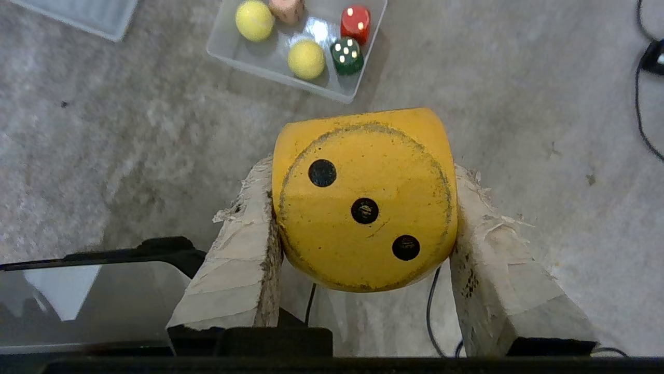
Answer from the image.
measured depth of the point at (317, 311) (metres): 0.593
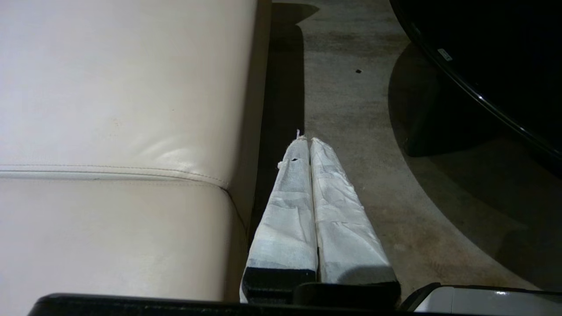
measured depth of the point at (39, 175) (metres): 0.321
